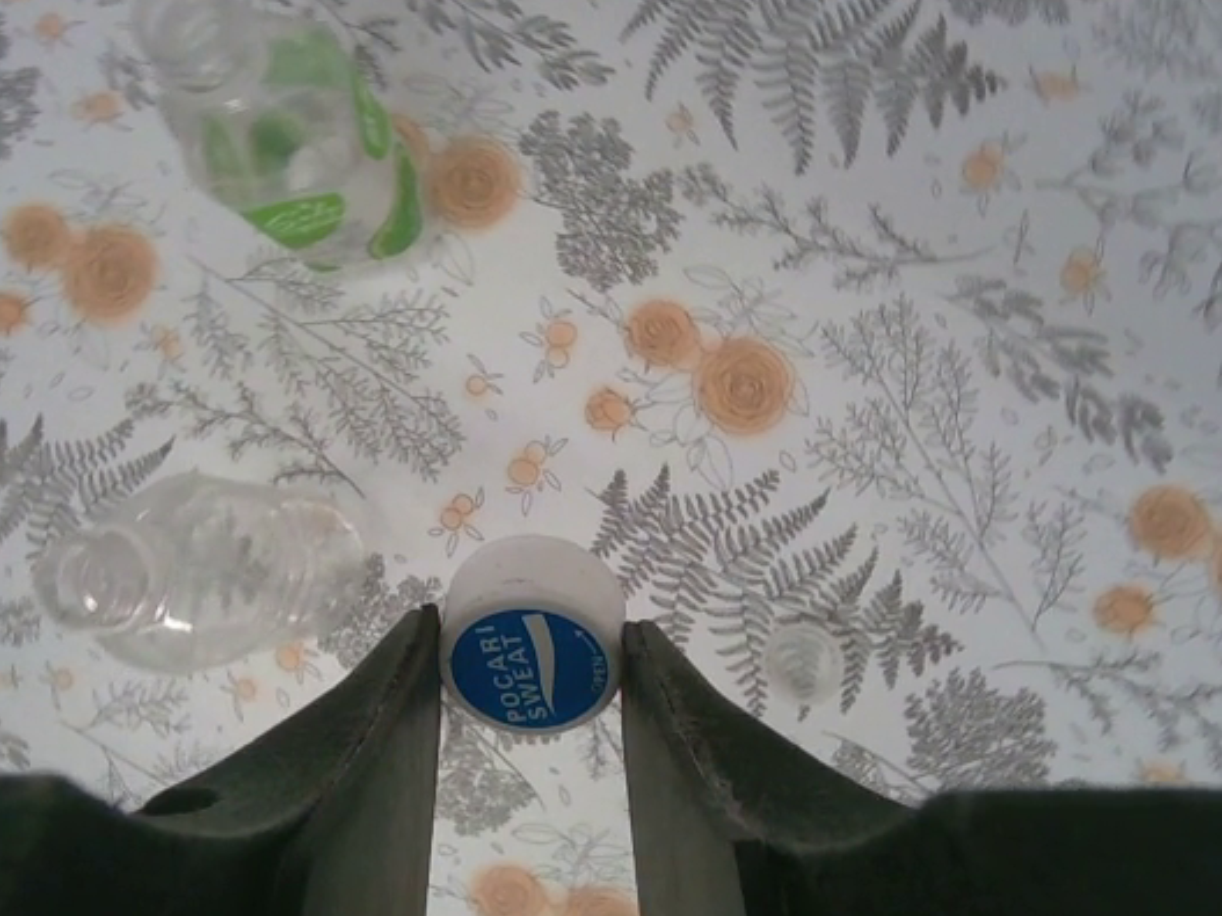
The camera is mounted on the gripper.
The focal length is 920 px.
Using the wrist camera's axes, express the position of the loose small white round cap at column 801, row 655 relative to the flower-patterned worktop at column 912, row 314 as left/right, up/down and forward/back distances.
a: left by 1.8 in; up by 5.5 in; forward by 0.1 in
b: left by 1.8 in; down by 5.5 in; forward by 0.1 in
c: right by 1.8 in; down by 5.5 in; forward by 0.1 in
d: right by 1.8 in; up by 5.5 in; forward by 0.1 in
b

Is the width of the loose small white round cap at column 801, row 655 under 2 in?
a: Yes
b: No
a

